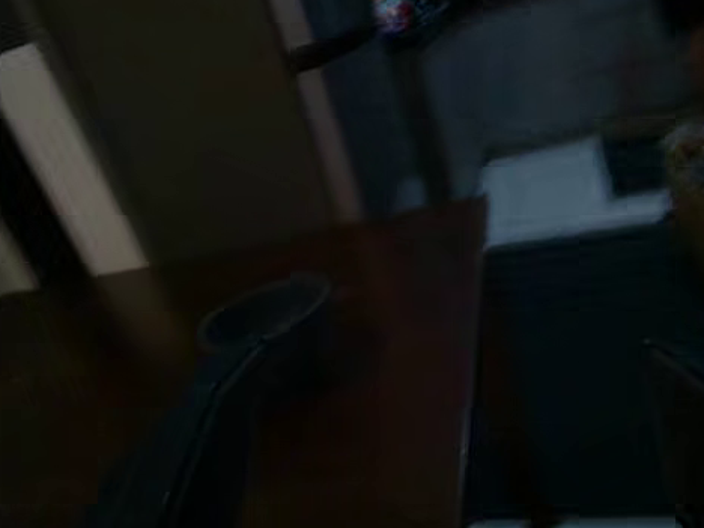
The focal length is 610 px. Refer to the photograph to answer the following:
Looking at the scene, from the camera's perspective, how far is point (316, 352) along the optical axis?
0.457 metres

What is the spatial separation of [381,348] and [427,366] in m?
0.055

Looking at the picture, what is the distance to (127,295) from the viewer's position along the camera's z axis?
32.74 inches

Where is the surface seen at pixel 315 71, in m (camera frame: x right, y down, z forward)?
(-0.064, -0.339, 1.089)

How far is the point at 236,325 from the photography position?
498 millimetres

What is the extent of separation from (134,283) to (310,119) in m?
0.463

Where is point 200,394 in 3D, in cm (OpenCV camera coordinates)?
(-2.0, 1.8, 8.4)

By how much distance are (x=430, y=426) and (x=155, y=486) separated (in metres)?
0.327

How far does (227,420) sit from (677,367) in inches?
2.62

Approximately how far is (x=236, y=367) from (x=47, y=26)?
1108mm

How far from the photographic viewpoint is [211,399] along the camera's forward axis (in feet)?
0.273

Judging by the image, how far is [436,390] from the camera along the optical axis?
41.0cm

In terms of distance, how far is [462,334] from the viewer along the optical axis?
46.0 cm

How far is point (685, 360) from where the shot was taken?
9.0 centimetres

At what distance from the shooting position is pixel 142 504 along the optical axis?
6.6 centimetres

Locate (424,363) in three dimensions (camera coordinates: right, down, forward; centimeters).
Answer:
(5.4, 7.2, 44.4)

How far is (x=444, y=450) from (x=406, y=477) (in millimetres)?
27

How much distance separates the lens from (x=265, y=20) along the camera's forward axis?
103.8 centimetres
